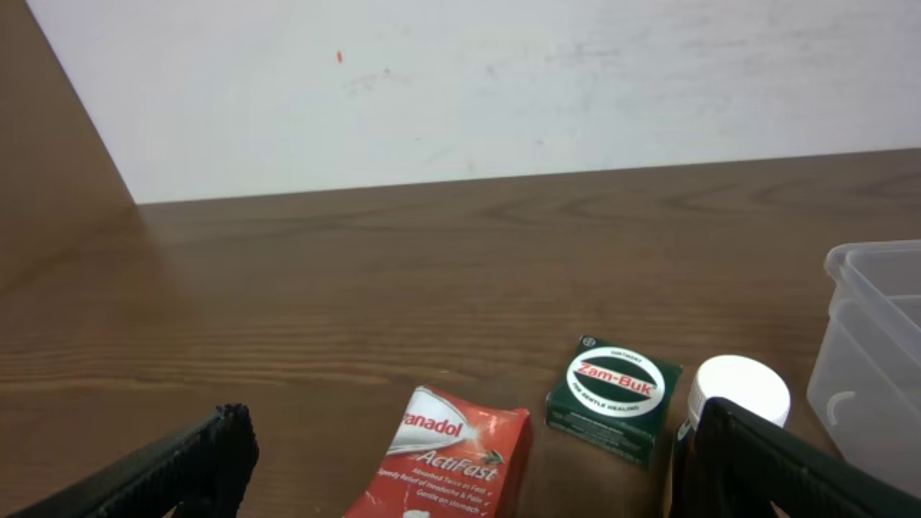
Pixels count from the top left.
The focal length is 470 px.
Q: If the white cap seen at [734, 379] tows the red Panadol packet seen at [452, 466] behind it, which way is the pair heading in the image, left or right?
A: right
Q: Which direction in the picture, left or right, would the white cap seen at [734, 379] travel if it were pushed directly away from the gripper?
A: right
Q: If the robot must leave behind whichever item appears nearer the bottom of the photo, which of the white cap seen at [734, 379] or the red Panadol packet seen at [452, 466] does it take?
A: the white cap
